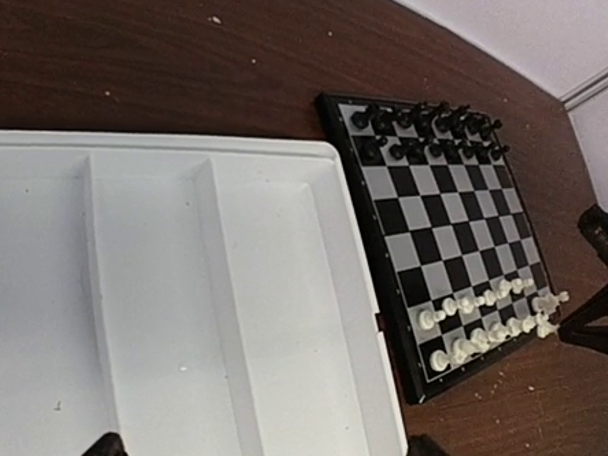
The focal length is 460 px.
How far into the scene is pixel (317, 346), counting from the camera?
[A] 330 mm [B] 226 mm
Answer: A
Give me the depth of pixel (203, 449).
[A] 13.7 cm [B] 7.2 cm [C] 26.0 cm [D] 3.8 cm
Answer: C
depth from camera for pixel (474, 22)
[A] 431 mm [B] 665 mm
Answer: B
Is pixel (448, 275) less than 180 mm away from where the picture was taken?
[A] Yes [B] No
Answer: B
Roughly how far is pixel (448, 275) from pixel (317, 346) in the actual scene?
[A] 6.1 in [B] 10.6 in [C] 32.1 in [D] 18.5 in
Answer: A
